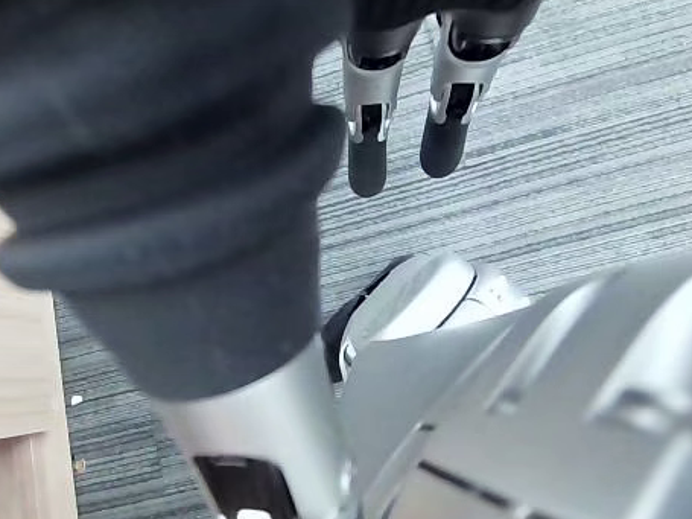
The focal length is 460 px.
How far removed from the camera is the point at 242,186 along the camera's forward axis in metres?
0.044

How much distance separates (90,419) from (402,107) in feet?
1.867

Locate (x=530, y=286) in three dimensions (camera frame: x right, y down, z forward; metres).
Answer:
(0.212, 0.034, 0.563)

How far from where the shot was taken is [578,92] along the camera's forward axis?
0.619 meters

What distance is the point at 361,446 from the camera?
5.82 inches

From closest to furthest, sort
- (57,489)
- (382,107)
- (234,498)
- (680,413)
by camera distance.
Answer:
(234,498) < (680,413) < (382,107) < (57,489)

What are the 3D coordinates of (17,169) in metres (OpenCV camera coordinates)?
(-0.028, -0.008, 0.037)

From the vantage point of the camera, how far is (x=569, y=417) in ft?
0.321

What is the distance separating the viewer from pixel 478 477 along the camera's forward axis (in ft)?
0.323

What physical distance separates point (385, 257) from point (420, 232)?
0.174 ft

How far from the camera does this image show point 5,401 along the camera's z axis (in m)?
0.451

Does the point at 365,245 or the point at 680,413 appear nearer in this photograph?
the point at 680,413

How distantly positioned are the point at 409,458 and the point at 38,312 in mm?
596

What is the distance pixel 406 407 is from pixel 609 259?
0.507m

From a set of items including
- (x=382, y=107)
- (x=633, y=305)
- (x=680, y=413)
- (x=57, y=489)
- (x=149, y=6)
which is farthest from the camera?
(x=57, y=489)

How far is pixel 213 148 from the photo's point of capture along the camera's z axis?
4.2 centimetres

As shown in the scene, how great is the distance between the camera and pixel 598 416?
0.312 ft

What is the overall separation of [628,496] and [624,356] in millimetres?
31

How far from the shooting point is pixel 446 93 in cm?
16.2

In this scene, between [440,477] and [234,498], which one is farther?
[440,477]

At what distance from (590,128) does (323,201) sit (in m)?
0.332

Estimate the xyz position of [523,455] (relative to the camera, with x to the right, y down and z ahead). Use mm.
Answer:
(37, 41, 96)

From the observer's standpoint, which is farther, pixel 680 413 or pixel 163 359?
pixel 680 413
